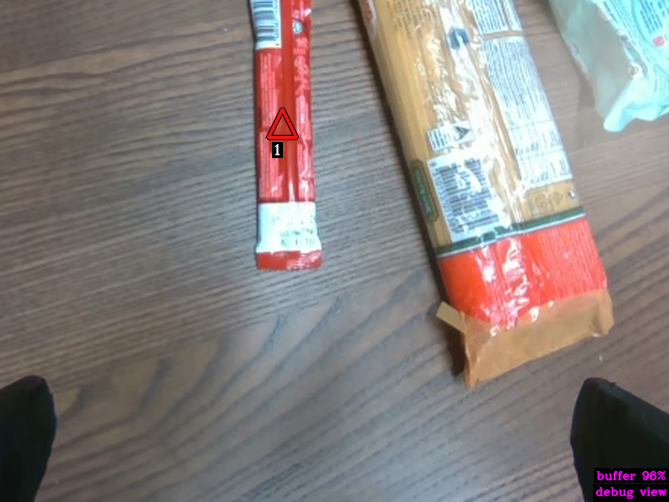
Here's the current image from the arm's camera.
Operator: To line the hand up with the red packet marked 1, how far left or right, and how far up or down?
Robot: Left: 1.2cm; up: 0.9cm
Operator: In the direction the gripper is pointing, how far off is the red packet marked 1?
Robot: ~18.3cm
